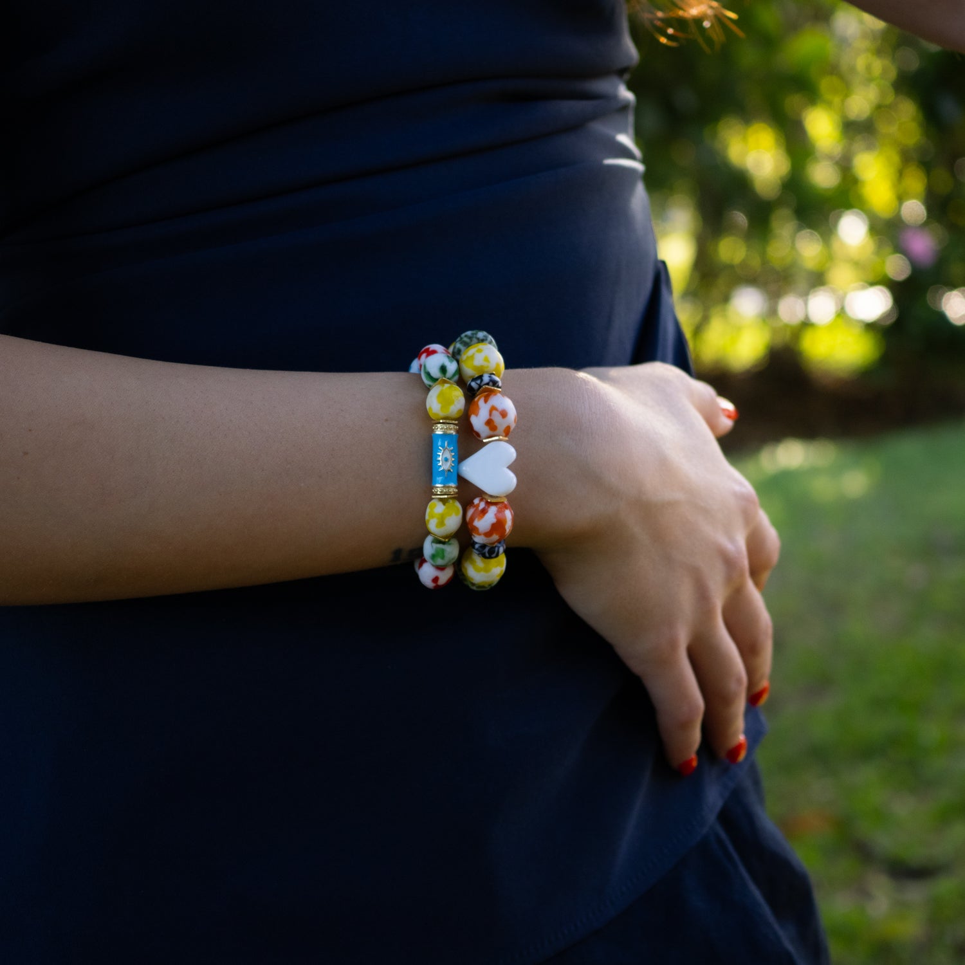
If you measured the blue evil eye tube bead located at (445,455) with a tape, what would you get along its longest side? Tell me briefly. 18 mm, roughly.
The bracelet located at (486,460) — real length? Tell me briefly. Roughly 71 mm.
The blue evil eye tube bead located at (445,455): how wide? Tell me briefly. I'd estimate 7 mm.
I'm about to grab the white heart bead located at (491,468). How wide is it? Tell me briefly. Close to 15 mm.
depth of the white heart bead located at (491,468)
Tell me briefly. About 411 mm from the camera.
